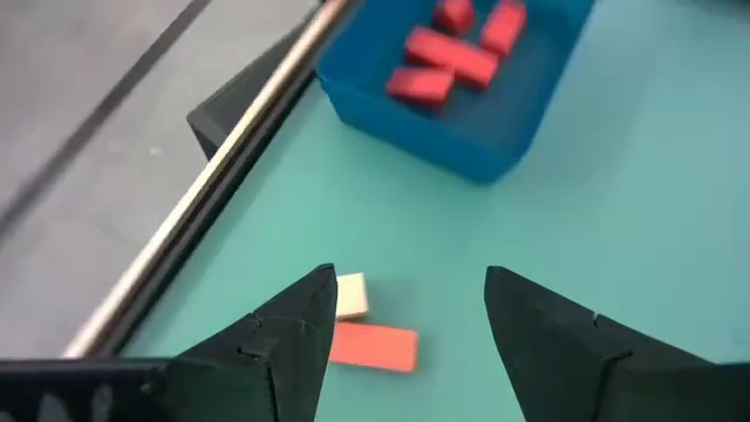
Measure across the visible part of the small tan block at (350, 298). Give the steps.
Real size ≈ 3.2 cm
Edges: (348, 275), (353, 318)
Size in the image = √((353 − 348)² + (318 − 275)²) = 43 px
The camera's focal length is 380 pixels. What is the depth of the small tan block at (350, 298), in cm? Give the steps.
Distance = focal length × real size / size in the image = 380 × 3.2 / 43 = 28.3 cm
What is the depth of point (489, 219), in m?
0.336
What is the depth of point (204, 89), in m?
1.457
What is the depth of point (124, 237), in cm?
124.1
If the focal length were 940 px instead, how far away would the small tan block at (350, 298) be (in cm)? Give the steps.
Distance = focal length × real size / size in the image = 940 × 3.2 / 43 = 70.0 cm
